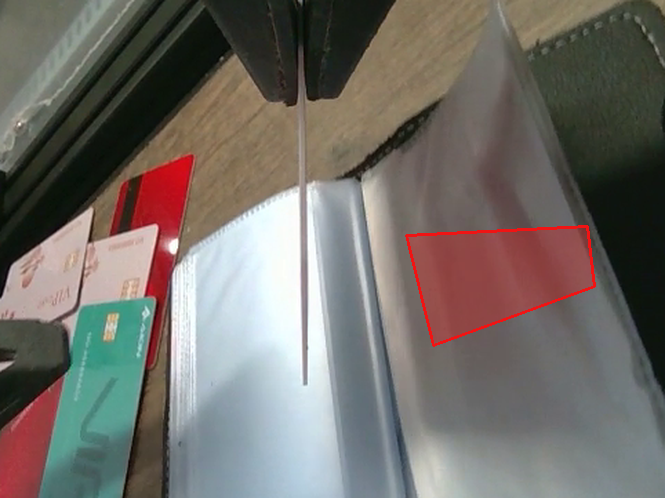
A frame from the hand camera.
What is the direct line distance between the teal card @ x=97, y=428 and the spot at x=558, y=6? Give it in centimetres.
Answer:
19.6 cm.
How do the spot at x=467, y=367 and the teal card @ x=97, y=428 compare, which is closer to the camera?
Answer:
The spot at x=467, y=367.
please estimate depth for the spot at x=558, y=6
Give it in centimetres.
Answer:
13.4 cm.
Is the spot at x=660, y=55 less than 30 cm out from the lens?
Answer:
Yes.
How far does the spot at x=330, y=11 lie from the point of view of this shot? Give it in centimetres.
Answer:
6.4 cm.
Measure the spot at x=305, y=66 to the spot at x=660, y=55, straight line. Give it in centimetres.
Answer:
7.8 cm.
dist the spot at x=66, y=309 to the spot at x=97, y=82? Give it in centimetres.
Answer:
14.3 cm.
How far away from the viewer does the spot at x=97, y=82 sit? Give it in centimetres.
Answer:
30.5 cm.
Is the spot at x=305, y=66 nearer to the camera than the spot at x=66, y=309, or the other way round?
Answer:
The spot at x=305, y=66.
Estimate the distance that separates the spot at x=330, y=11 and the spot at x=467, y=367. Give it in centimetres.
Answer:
7.3 cm.
